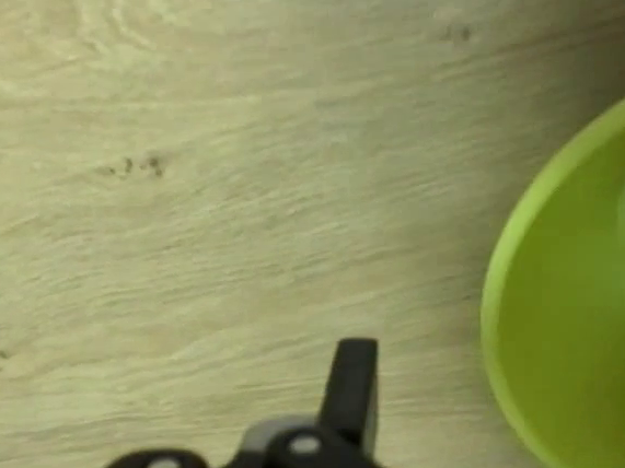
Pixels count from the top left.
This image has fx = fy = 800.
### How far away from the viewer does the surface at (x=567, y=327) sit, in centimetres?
Around 26.4 centimetres

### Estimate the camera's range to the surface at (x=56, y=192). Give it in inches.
Around 12.9 inches

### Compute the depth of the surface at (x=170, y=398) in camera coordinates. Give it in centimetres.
Around 37.4 centimetres

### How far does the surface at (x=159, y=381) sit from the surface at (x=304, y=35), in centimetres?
Around 17.6 centimetres

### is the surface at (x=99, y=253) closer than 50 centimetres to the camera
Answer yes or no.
Yes

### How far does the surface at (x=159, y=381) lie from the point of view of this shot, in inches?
Around 14.5 inches

